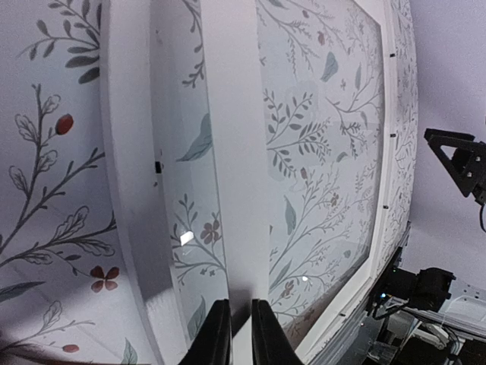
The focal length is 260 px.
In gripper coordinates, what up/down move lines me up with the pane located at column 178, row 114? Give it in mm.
up: 66
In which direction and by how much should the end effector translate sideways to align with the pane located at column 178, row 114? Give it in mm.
left: 27
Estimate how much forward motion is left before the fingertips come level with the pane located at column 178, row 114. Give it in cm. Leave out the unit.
4.6
